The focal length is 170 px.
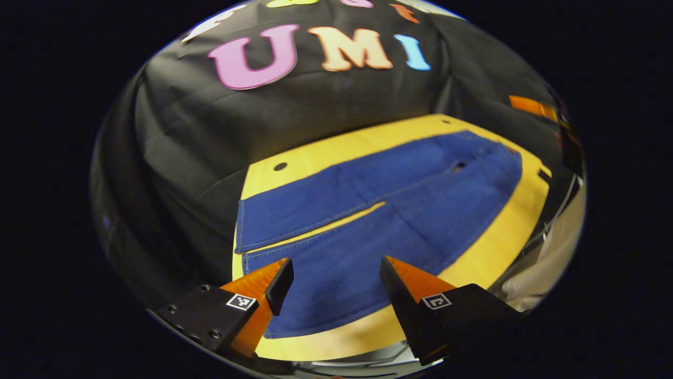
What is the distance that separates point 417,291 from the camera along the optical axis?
0.074 m

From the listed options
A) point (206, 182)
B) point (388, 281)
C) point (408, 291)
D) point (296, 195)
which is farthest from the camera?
point (206, 182)

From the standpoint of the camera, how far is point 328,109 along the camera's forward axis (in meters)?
0.550

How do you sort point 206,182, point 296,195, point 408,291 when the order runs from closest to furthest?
point 408,291, point 296,195, point 206,182

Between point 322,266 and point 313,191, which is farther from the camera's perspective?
point 313,191

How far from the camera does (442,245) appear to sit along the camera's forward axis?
179 millimetres

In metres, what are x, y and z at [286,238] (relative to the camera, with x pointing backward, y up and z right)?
(-0.243, -0.081, -0.078)

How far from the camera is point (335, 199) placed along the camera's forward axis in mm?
295

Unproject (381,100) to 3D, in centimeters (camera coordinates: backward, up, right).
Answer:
(-58.9, 43.4, 19.1)

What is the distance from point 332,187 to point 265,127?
1.292ft

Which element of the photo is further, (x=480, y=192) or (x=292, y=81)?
(x=292, y=81)

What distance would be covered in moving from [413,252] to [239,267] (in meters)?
0.256

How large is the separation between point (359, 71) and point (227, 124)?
543mm

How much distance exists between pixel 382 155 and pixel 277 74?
0.453 metres

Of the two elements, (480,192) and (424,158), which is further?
(424,158)

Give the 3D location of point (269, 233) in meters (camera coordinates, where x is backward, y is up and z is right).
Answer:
(-0.255, -0.078, -0.110)

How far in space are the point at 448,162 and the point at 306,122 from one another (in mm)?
478

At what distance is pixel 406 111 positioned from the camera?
631 mm

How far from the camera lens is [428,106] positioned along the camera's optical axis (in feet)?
2.021

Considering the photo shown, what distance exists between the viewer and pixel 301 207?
29.4 cm

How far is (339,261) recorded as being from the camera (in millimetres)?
197

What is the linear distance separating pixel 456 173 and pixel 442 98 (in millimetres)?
629

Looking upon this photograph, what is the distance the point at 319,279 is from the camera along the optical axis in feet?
0.594
